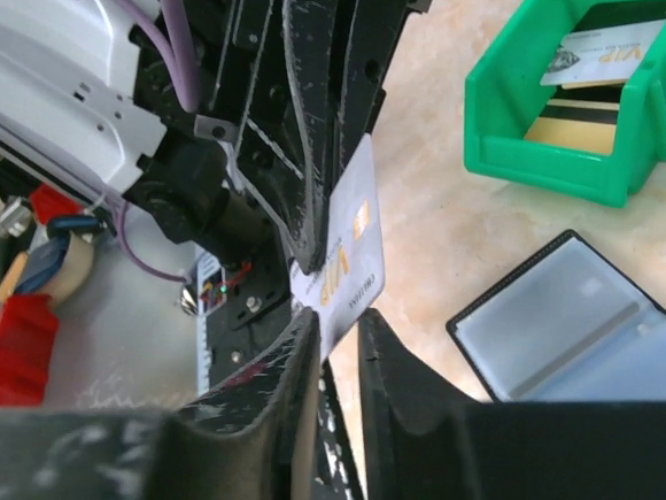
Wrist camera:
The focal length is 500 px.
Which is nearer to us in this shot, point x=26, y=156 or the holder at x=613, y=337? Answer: holder at x=613, y=337
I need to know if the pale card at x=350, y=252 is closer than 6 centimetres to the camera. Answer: No.
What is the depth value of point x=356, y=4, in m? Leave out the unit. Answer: 0.184
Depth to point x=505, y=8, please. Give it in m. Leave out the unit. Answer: 0.492
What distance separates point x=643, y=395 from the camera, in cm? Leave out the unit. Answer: 23.3
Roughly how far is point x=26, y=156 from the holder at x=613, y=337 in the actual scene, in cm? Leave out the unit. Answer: 74.5
